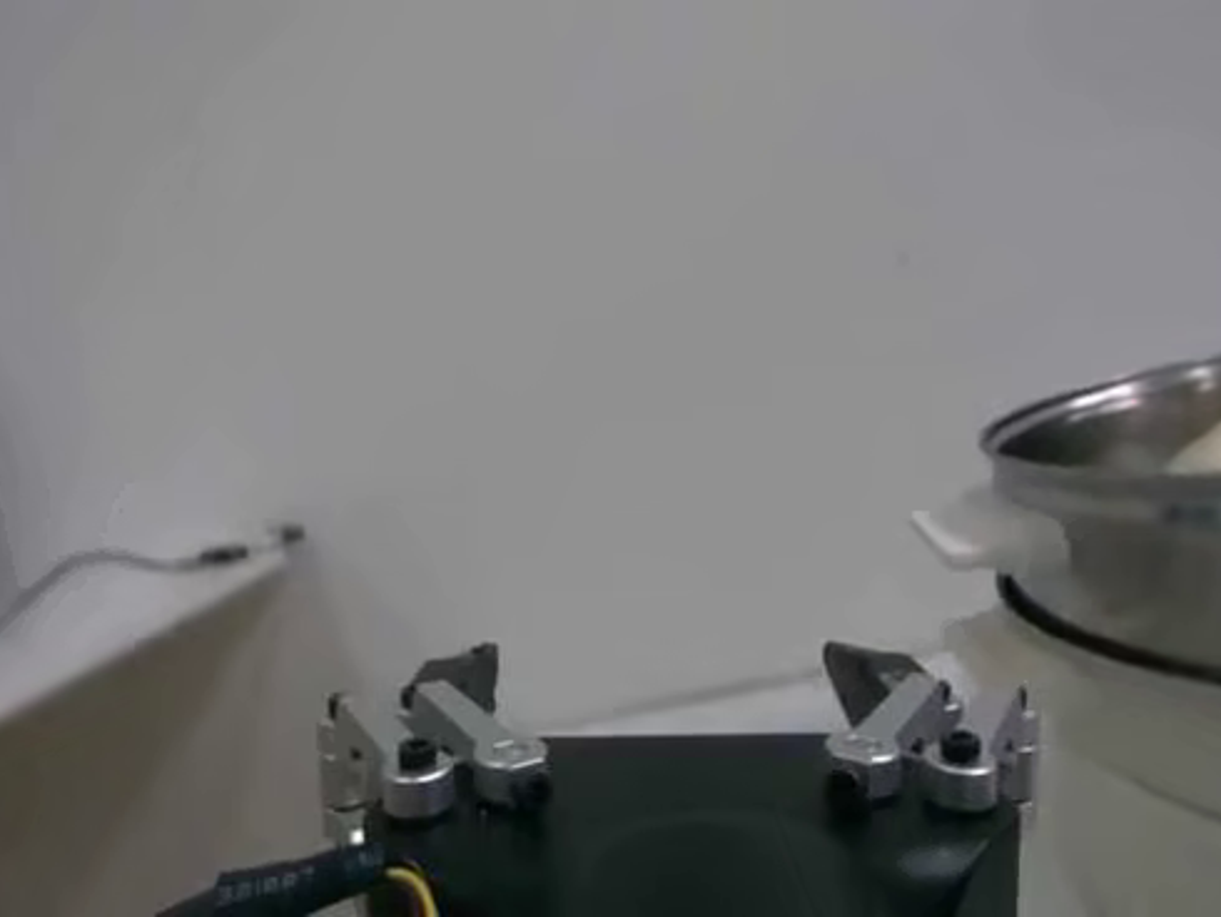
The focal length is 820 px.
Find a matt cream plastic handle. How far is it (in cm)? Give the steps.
Position in the image: (980, 529)
Edge pixels: (918, 529), (1060, 529)
Size in pixels = 1060 - 918 = 142 px
Real size ≈ 5.8 cm
Distance = focal length × real size / size in pixels = 820 × 5.8 / 142 = 33.5 cm
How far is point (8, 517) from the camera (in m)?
0.72
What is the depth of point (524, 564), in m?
0.69
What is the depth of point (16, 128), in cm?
67.2
